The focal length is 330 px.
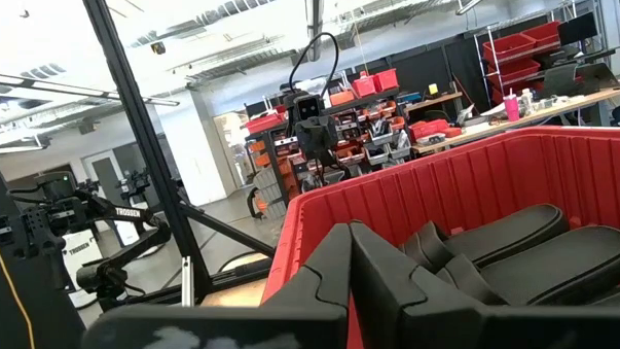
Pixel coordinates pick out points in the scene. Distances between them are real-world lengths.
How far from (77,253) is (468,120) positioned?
12.493ft

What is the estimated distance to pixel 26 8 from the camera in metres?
2.92

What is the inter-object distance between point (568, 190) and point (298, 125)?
18.40 inches

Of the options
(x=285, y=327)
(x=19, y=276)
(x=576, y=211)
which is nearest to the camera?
(x=285, y=327)

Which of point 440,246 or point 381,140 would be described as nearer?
point 440,246

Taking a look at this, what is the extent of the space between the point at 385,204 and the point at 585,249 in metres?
0.29

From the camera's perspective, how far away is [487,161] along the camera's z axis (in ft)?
1.84

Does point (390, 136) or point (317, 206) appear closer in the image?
point (317, 206)

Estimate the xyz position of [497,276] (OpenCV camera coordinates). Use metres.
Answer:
(0.204, 0.111, 0.354)

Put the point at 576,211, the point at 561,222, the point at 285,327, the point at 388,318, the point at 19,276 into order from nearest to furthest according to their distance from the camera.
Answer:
the point at 285,327 → the point at 388,318 → the point at 561,222 → the point at 576,211 → the point at 19,276

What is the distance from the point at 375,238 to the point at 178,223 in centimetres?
76.3

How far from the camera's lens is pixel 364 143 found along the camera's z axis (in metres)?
2.29

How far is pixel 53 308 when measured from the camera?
7.169ft

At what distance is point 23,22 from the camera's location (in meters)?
3.04

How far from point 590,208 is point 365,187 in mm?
327

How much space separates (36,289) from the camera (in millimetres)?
2114

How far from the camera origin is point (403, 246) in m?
0.48

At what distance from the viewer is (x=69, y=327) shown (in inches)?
88.40

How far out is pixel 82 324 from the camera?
2346mm

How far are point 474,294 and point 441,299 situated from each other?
299mm

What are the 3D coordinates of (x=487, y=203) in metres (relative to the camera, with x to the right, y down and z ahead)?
(0.310, 0.050, 0.571)

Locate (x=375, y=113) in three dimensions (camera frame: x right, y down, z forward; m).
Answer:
(0.444, -0.407, 2.236)

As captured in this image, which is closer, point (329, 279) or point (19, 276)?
point (329, 279)
